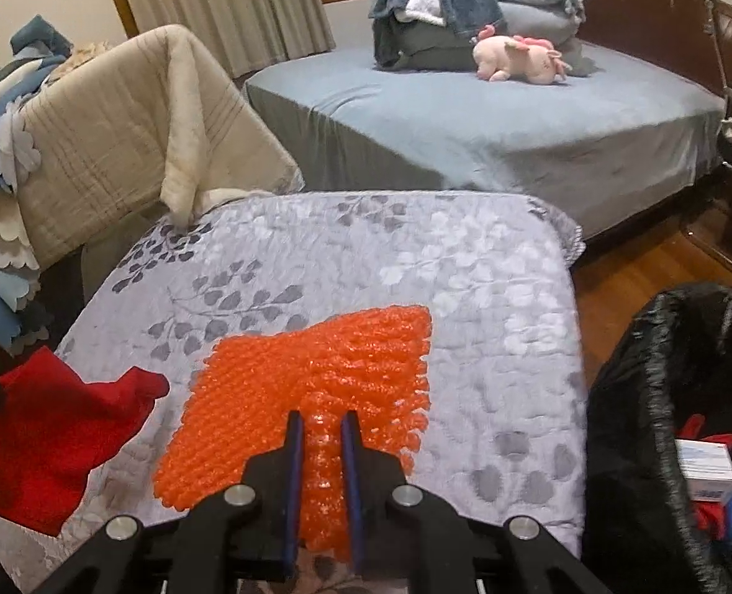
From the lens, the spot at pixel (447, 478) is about 22.0cm away.
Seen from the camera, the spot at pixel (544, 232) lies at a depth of 37.2cm.
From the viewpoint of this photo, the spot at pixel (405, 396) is 12.0cm away.
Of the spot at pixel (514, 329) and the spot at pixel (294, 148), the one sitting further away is the spot at pixel (294, 148).
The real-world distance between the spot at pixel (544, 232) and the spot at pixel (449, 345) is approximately 18.2cm.
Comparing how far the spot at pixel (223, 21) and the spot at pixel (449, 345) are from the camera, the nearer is the spot at pixel (449, 345).
